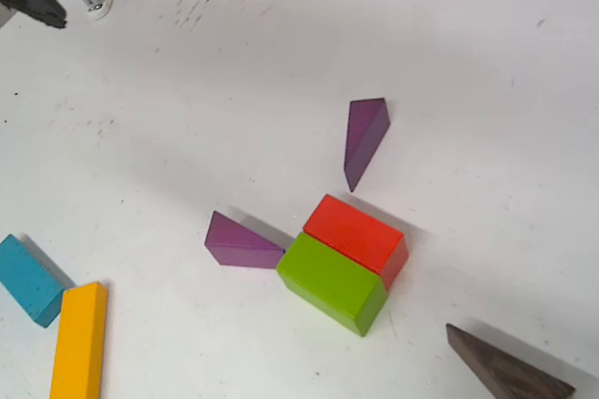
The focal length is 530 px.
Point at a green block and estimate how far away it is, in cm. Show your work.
Position in the image: (323, 277)
Opposite edges: (287, 251), (378, 311)
Span in the image = √((378 - 287)² + (311 - 251)²) = 109 px
Physical span ≈ 6.5 cm
Distance = focal length × physical span / span in the image = 530 × 6.5 / 109 = 31.6 cm
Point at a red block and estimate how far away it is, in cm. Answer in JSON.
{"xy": [339, 224], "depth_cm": 33.7}
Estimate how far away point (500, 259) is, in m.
0.322
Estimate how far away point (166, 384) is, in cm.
34.3
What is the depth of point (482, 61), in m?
0.413
